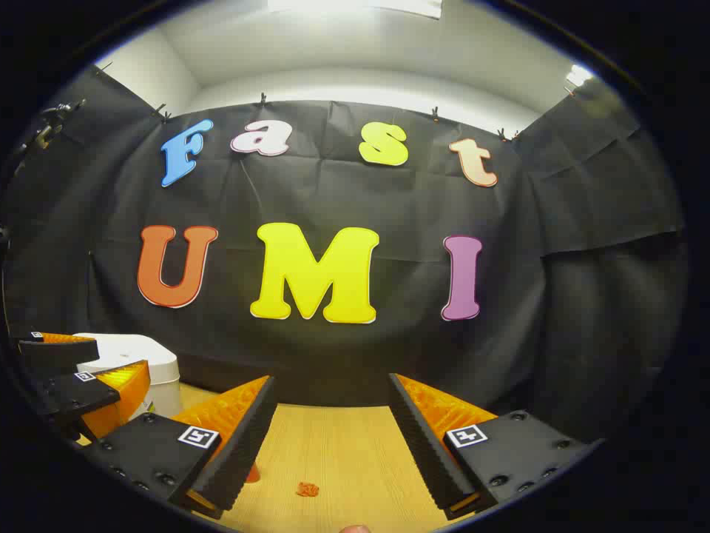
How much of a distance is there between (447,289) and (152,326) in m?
1.030

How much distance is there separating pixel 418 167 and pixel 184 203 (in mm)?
901

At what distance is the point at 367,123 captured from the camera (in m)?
0.857

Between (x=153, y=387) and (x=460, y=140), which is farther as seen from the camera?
(x=460, y=140)

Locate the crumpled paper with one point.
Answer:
(306,490)

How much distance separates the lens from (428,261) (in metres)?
0.751

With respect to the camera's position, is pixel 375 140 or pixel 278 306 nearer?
pixel 278 306

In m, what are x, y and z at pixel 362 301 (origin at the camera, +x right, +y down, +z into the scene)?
(0.022, 0.119, 0.701)

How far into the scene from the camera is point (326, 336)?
669 mm

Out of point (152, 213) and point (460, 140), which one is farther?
point (460, 140)

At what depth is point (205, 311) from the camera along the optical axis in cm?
62.0

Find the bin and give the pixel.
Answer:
(144, 355)

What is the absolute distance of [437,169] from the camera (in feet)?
2.745

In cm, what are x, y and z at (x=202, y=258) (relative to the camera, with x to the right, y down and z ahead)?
(-48.9, -3.2, 64.9)

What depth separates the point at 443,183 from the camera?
0.825 metres

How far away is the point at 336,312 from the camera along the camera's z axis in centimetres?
68.7

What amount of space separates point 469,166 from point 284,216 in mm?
786

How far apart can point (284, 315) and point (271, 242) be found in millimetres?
259

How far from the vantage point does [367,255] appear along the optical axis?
728 millimetres
